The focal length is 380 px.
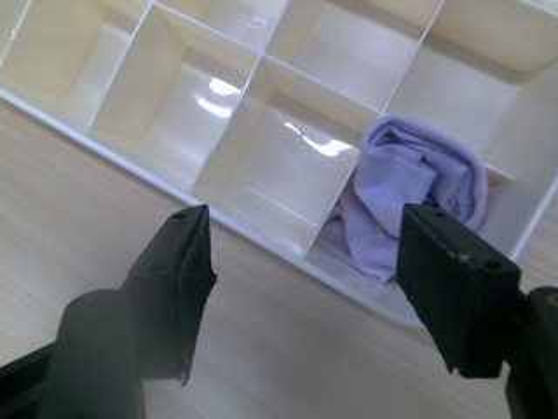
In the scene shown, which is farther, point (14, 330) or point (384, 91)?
point (14, 330)

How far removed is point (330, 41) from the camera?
0.20 m

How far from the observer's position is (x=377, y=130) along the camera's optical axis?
150 mm

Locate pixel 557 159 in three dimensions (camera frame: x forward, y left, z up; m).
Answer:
(0.125, -0.091, 0.016)

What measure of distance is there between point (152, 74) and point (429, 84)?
145 mm

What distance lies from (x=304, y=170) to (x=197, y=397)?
0.14 m

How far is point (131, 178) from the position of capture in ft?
0.72

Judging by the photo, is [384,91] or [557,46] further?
[384,91]

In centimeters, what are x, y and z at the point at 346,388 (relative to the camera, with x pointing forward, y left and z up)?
(20.6, -3.6, -9.7)

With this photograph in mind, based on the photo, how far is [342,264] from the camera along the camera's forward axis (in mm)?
189

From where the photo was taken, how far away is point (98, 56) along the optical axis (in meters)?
0.22

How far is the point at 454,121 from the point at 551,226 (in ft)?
0.24

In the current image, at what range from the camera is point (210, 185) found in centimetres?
18.5

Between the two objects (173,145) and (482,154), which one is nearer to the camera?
(482,154)

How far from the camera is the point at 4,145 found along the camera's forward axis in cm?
23.2

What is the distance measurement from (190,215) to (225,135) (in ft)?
0.27

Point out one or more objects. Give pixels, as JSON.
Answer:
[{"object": "lilac cloth", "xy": [412, 198]}]

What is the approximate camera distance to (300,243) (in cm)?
18.9
